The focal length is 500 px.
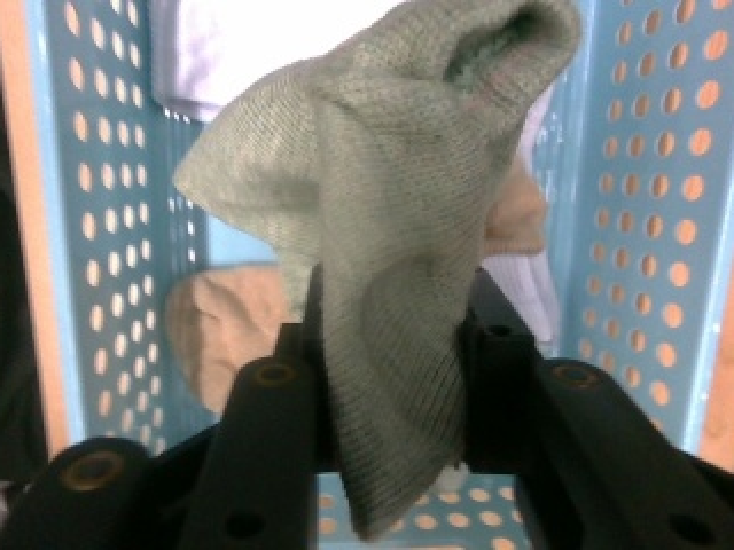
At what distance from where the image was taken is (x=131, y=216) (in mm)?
185

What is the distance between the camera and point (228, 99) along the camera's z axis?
20.7 centimetres

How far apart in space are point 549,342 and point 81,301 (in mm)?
200

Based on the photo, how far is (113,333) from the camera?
0.171m

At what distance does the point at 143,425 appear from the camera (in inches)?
7.82

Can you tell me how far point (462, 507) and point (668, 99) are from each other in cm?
19.0

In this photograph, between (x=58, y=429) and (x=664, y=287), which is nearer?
(x=664, y=287)

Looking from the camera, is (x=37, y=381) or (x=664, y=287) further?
(x=37, y=381)

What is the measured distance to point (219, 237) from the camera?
22.2 cm

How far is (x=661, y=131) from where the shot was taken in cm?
18.4

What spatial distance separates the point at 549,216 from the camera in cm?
23.9

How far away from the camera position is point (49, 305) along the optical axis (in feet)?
0.720

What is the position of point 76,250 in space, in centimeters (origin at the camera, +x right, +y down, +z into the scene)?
(-8.8, -0.7, 14.7)

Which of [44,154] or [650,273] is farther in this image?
[650,273]

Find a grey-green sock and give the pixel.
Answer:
(388, 207)

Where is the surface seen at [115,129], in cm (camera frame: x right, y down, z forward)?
(-8.8, -5.1, 17.0)

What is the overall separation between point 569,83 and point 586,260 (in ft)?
0.260

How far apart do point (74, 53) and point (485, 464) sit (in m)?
0.156
